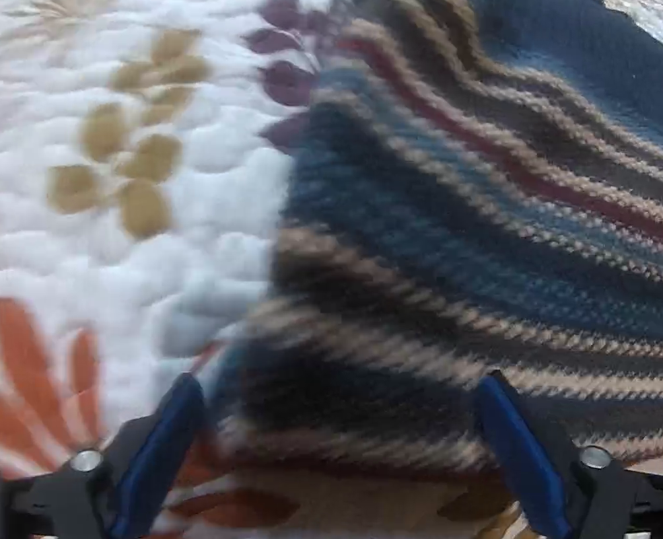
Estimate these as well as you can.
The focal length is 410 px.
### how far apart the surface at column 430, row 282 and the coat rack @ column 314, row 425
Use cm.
The camera can't see the coat rack from here.

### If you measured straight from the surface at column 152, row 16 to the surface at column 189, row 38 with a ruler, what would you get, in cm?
2.9 cm

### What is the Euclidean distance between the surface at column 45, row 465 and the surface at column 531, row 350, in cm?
18.2 cm

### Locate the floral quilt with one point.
column 45, row 226

